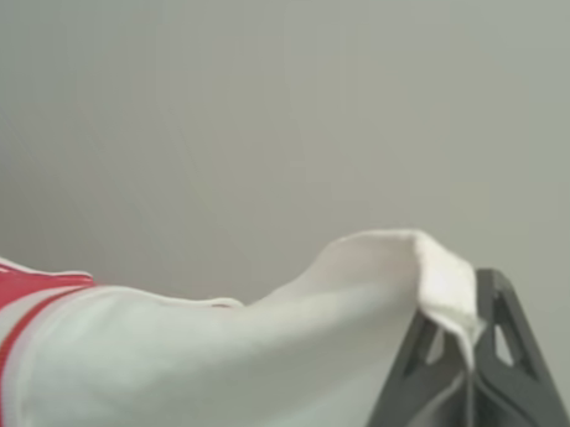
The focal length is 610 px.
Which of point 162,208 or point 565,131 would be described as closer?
point 565,131

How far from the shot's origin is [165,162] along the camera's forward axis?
0.383 meters

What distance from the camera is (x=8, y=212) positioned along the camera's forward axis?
1.398ft

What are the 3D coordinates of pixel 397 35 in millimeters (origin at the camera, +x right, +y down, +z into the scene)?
(61, -99, 335)

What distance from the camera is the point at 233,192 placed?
1.214ft

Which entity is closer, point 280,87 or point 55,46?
point 280,87

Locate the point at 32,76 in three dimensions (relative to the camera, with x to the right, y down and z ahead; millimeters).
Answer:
(-141, -79, 400)

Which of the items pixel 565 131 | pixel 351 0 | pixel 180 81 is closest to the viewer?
pixel 565 131

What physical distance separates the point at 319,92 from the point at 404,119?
0.051 meters

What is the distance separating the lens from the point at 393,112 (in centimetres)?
34.0

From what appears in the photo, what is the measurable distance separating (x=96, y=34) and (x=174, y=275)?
14.5cm

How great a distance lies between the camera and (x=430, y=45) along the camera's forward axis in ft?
1.081

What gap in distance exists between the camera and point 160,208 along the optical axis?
0.385 meters

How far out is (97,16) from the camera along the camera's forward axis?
0.386 metres

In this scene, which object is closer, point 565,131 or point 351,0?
point 565,131

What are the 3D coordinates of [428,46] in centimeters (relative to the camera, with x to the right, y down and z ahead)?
(7.8, -9.3, 33.0)

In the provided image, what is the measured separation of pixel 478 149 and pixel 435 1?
84 mm

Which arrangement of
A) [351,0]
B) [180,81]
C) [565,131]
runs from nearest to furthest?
[565,131] < [351,0] < [180,81]

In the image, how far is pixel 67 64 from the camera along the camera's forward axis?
15.52 inches

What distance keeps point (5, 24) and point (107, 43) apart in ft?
0.197

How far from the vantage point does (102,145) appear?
396 millimetres

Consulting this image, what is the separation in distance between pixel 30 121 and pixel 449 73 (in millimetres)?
248

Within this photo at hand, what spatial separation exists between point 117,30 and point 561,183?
268 millimetres
